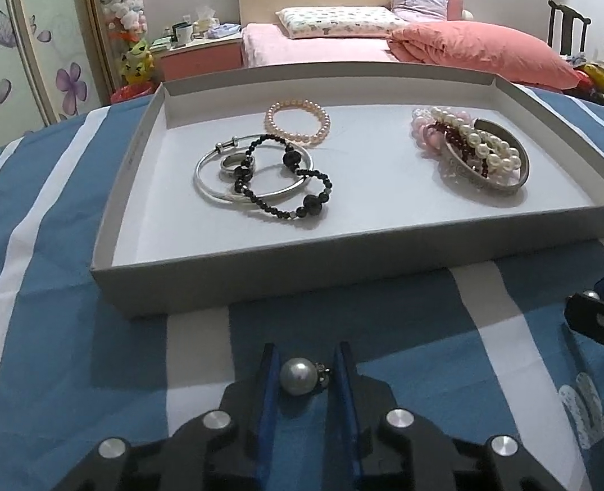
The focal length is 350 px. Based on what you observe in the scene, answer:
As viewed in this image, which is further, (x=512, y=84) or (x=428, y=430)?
(x=512, y=84)

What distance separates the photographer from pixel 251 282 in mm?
131

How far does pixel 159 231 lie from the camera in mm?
172

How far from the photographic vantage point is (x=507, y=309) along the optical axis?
0.137 meters

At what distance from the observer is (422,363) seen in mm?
122

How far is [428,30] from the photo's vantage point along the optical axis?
1.049m

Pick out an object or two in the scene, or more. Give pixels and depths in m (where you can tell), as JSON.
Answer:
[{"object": "black bead bracelet", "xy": [263, 178]}, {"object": "pink bead bracelet", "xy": [296, 121]}, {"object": "grey tray", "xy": [286, 269], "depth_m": 0.128}, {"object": "nightstand", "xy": [196, 57], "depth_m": 1.570}, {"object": "pearl earring", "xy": [296, 377], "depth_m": 0.111}, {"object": "pink quilt", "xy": [470, 49], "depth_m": 0.946}]

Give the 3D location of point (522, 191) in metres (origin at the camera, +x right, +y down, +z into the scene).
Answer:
(0.147, -0.039, 0.196)

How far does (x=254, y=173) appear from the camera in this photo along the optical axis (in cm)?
20.5

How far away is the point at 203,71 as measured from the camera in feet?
5.375

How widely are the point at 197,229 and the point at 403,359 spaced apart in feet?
0.385

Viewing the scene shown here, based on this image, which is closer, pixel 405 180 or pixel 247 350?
pixel 247 350

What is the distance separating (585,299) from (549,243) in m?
0.046

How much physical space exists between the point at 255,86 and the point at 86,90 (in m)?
1.790

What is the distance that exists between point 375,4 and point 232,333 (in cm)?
228.0

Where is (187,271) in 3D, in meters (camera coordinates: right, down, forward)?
(-0.041, 0.009, 0.120)

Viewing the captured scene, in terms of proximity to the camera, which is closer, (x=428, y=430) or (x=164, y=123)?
(x=428, y=430)

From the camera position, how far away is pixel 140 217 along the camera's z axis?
0.174m
